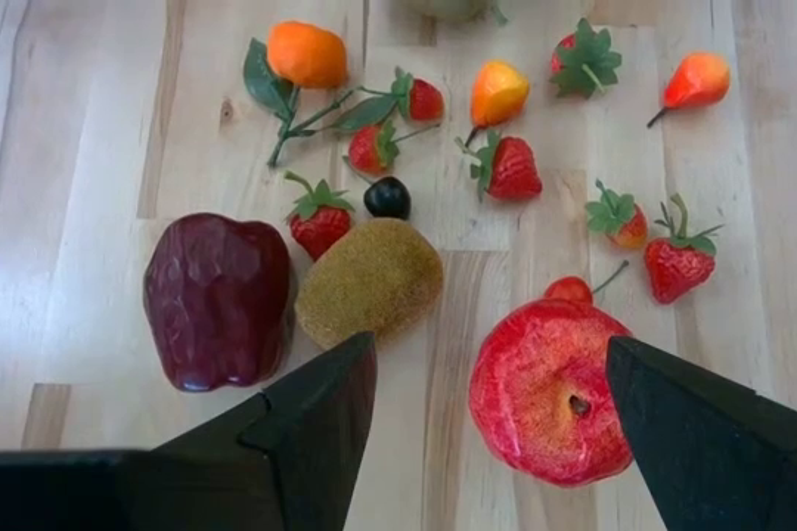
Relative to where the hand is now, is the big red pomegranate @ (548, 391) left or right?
Right
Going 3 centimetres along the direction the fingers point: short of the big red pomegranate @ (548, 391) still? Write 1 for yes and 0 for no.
1
